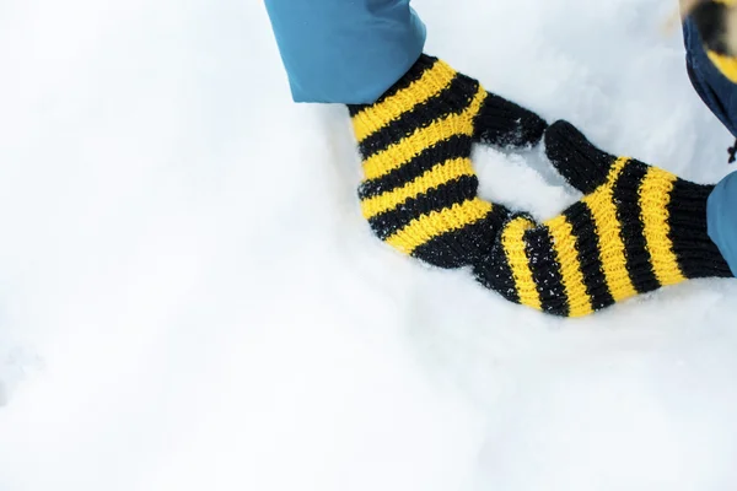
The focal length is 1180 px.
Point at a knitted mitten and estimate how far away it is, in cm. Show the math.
Position in the image: (602, 235)
Edge pixels: (474, 269), (705, 208)
Span in pixels = sqrt((705 - 474)^2 + (269 - 208)^2) = 239 px
Actual span ≈ 20.0 cm
Depth = focal length * actual span / span in pixels = 1180 * 20.0 / 239 = 98.7 cm
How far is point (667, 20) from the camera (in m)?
1.083
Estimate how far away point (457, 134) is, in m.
1.026
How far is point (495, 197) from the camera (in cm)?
103.4
